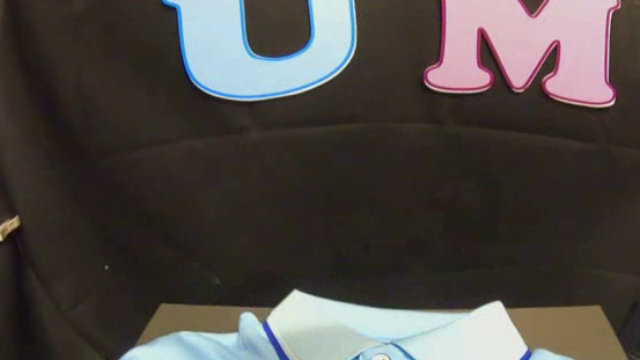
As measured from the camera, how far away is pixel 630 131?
0.572 metres

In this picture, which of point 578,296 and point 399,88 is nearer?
point 399,88

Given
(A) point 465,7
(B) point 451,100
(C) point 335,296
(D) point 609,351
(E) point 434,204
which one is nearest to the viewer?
(D) point 609,351

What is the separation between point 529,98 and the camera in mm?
591

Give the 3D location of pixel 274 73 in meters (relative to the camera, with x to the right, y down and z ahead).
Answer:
(-0.079, -0.209, 0.600)

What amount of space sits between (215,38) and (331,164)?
340 millimetres

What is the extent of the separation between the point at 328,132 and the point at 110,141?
0.423 meters

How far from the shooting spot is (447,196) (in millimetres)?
693

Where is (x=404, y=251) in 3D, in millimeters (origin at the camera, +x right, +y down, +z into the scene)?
(176, 170, 752)

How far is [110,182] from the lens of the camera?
693 mm

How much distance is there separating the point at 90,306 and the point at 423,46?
0.972m

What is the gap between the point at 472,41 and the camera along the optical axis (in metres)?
0.555

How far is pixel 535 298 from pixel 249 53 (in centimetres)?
89.0

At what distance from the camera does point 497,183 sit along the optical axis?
67.0 centimetres

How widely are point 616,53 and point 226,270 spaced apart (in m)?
0.967

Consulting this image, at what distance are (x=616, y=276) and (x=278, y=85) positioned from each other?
3.114 ft

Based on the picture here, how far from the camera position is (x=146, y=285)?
823 millimetres

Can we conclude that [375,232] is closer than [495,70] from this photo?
No

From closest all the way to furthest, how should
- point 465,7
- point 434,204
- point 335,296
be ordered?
1. point 465,7
2. point 434,204
3. point 335,296

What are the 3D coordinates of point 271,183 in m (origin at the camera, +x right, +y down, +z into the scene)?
(-0.090, 0.005, 0.696)

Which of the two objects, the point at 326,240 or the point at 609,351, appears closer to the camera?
the point at 609,351

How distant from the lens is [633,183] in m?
0.617

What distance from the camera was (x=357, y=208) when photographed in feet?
2.343
